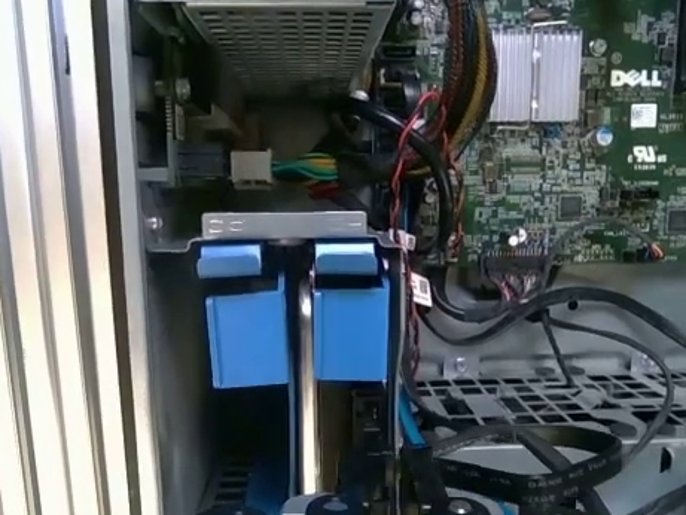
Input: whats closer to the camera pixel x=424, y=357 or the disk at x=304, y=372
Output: the disk at x=304, y=372
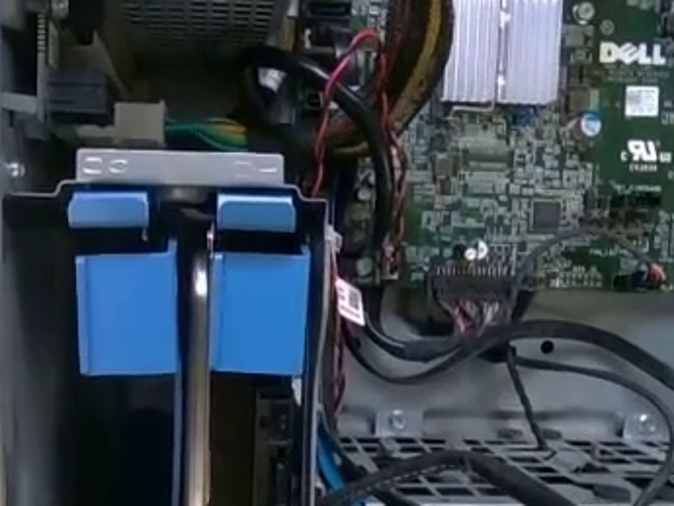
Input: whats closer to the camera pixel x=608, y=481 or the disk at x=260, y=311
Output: the disk at x=260, y=311
